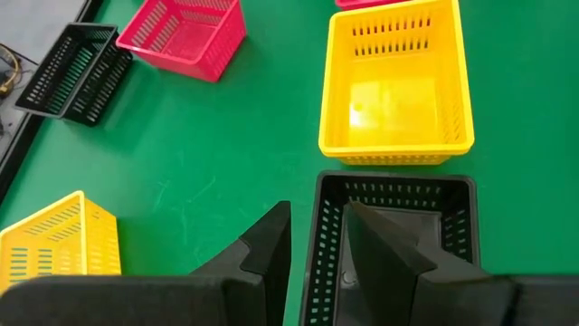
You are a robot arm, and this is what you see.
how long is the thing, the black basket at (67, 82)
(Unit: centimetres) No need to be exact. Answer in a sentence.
Physically, the black basket at (67, 82) is about 17 centimetres in length.
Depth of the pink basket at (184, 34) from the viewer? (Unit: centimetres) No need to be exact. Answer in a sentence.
In this image, the depth of the pink basket at (184, 34) is roughly 45 centimetres.
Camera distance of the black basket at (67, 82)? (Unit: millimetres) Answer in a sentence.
The estimated depth of the black basket at (67, 82) from the camera is 459 millimetres.
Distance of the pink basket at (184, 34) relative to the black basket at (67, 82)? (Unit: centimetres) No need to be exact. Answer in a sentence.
The distance of the black basket at (67, 82) from the pink basket at (184, 34) is about 20 centimetres.
